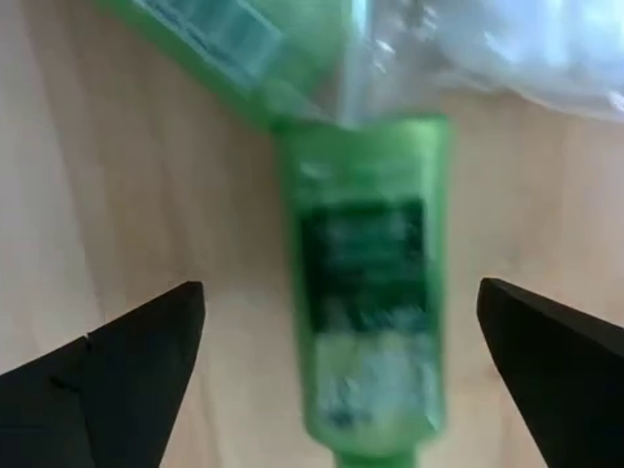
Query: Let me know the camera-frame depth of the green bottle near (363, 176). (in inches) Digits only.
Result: 3.3
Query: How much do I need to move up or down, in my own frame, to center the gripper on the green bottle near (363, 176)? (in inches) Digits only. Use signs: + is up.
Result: +1.4
